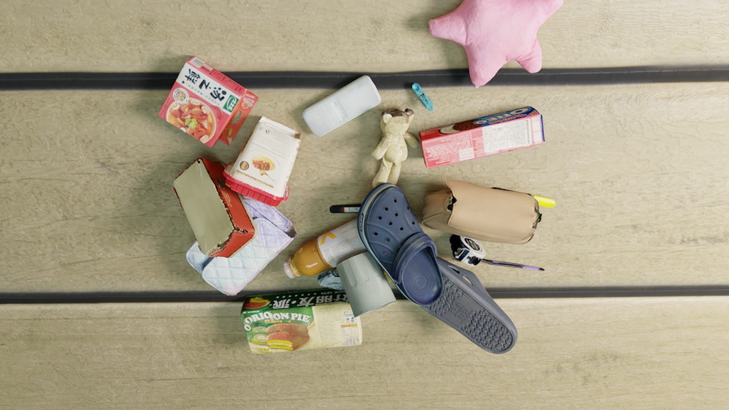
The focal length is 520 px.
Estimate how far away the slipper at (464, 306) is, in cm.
105.3
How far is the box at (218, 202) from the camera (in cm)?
91.0
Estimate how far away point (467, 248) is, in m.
0.996
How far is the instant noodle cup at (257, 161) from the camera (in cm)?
90.8
